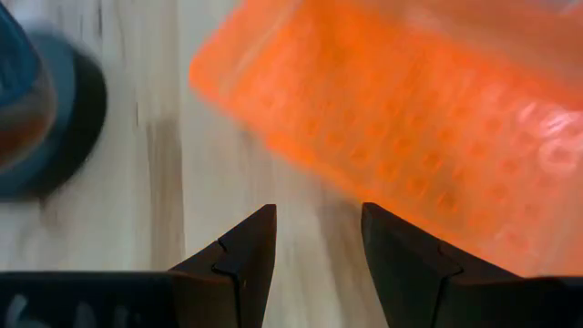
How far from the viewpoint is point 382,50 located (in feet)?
0.654

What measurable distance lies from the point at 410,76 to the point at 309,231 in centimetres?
11.9

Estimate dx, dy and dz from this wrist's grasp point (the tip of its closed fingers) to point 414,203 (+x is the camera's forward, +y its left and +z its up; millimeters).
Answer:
(54, -57, -1)

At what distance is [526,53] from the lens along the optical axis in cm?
17.6

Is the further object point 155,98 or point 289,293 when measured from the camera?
point 155,98

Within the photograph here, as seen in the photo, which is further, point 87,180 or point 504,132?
point 87,180

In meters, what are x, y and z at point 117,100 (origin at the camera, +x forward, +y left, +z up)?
(0.251, 0.151, 0.057)

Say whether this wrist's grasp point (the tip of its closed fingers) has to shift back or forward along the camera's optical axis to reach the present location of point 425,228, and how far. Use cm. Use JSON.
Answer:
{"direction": "forward", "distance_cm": 4.9}

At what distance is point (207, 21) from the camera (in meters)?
0.245

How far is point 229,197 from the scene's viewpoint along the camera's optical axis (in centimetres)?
20.3

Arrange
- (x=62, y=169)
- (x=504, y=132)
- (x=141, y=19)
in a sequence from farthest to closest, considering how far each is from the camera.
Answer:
(x=141, y=19)
(x=62, y=169)
(x=504, y=132)

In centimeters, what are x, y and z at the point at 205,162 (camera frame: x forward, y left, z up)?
(21.4, 6.4, 0.3)

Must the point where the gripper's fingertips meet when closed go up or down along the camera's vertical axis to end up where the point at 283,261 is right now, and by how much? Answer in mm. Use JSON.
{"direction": "down", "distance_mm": 40}

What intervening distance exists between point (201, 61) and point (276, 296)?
0.606 feet

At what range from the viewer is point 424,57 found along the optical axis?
19.1 centimetres

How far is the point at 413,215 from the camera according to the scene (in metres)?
0.162

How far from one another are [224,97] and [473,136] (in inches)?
6.66

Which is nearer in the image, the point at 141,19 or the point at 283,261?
the point at 283,261

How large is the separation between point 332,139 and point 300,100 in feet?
0.122

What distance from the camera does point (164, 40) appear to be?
0.829 feet

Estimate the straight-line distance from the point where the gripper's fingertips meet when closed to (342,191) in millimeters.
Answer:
77

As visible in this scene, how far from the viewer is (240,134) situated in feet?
0.695

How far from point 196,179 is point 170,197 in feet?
0.078

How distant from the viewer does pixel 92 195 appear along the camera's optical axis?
9.19 inches

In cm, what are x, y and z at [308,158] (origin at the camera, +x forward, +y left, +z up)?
(19.4, -1.0, 0.6)

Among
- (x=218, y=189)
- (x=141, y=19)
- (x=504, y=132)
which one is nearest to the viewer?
(x=504, y=132)
